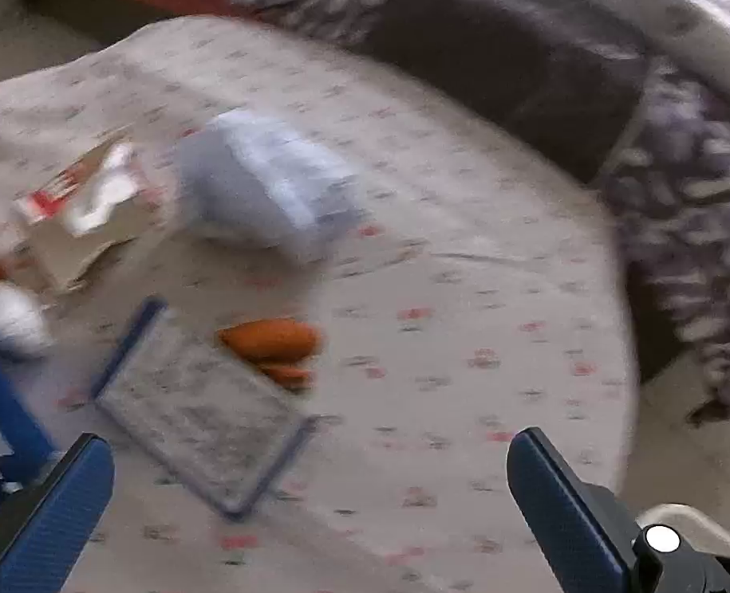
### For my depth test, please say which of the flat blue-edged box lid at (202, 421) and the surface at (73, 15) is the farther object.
surface at (73, 15)

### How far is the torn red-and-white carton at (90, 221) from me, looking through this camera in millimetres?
232

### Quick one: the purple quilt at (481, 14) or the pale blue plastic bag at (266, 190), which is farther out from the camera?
purple quilt

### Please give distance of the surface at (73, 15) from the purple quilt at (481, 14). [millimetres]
991

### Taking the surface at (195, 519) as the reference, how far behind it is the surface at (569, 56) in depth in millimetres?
184

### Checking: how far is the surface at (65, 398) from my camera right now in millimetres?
207

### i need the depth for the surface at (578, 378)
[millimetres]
267

